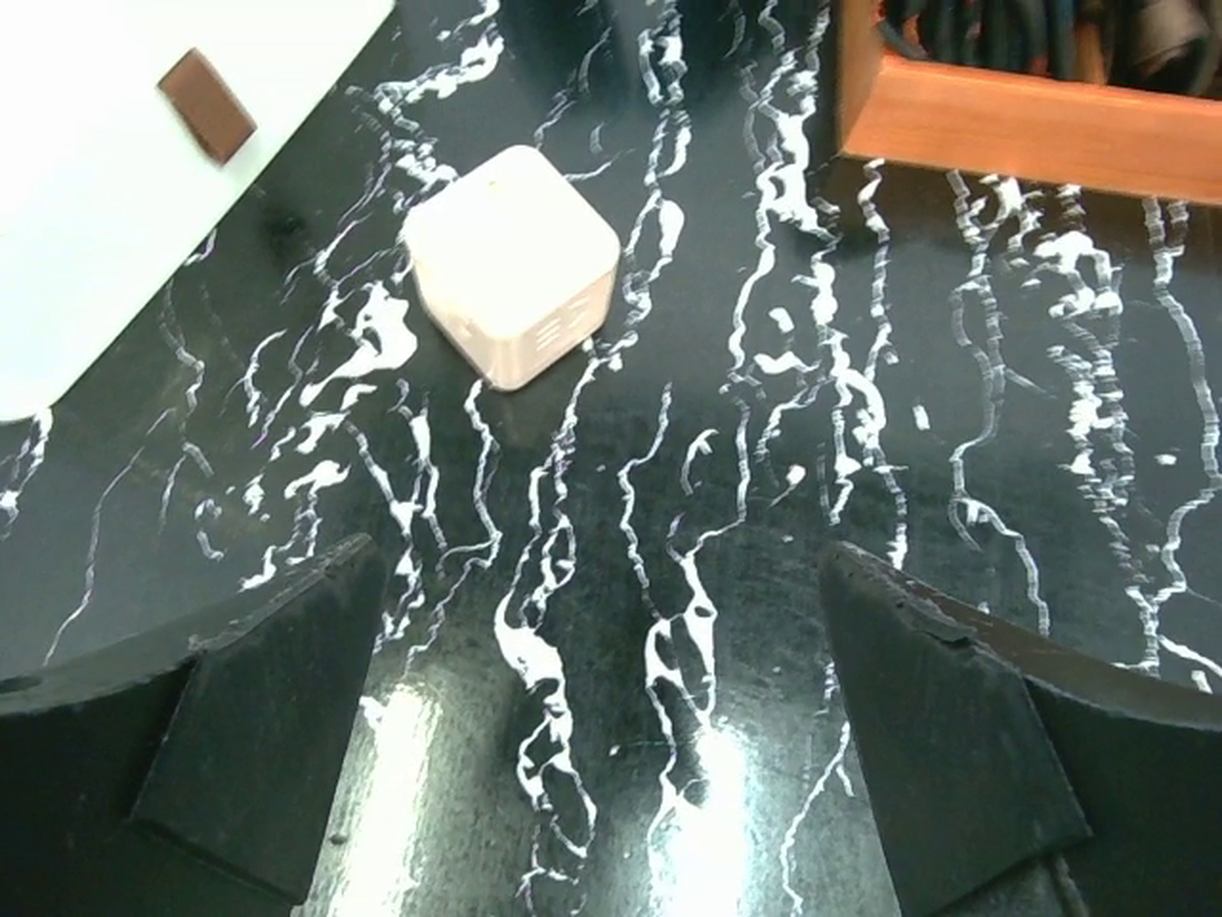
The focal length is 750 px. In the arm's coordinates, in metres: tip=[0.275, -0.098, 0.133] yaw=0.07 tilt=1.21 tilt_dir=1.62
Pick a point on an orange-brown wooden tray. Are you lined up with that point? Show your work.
Orange-brown wooden tray: pixel (919, 113)
Going straight down, the gripper lands at: (588, 637)
Offset right in the picture ~ 0.136 m
Offset up in the picture ~ 0.217 m
Picture right, in the arm's axes = (cos(yaw), sin(yaw)) = (cos(0.07), sin(0.07)) = (0.998, 0.070)
Picture up, in the arm's axes = (-sin(yaw), cos(yaw)) = (-0.070, 0.998)
Move = offset right * picture right + offset up * picture up = 0.136 * (0.998, 0.070) + 0.217 * (-0.070, 0.998) = (0.121, 0.226) m
New position = tip + move = (0.275, -0.098) + (0.121, 0.226) = (0.396, 0.128) m
Distance to move = sqrt(0.121**2 + 0.226**2) = 0.256 m
Lined up (within 0.02 m)? 0.256 >= 0.02, so no
